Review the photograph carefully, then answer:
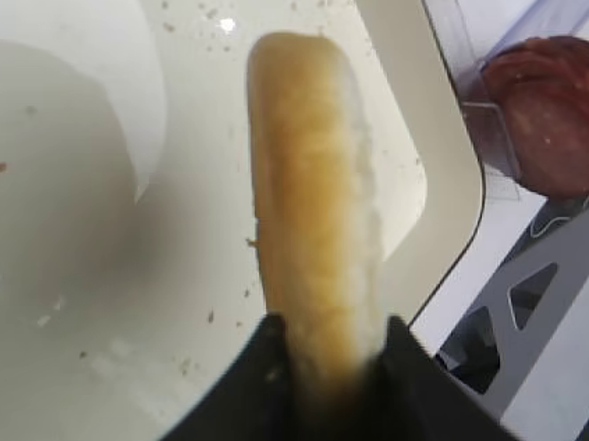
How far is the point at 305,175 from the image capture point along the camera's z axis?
3.90 inches

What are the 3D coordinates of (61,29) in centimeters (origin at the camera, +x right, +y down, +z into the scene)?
(-6.2, -5.1, 18.6)

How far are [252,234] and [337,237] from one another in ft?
0.468

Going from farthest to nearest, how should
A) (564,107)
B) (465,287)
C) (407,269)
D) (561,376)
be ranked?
(561,376) → (465,287) → (407,269) → (564,107)

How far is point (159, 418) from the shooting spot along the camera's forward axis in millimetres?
229

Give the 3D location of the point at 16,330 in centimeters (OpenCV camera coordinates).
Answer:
(-7.6, 3.0, 19.2)

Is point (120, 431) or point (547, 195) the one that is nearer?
point (120, 431)

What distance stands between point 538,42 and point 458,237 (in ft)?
0.286

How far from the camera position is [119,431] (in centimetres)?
22.0

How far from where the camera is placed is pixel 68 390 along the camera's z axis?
20.6 centimetres

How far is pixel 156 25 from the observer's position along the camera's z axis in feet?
0.667

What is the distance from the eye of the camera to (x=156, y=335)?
0.730ft

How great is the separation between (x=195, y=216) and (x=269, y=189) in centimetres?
12.4

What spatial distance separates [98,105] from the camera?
0.196 m

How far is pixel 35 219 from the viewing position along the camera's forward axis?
190 millimetres

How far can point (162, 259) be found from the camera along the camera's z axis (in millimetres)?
218

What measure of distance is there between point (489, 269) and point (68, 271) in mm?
228

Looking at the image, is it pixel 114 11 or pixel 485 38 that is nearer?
pixel 114 11

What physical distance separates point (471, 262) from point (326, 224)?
25.7cm

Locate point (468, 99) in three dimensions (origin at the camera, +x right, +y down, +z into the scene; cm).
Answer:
(7.0, -4.8, 26.9)

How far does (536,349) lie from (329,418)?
0.415 m

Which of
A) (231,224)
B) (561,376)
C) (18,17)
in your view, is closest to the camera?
(18,17)

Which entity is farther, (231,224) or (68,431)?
(231,224)
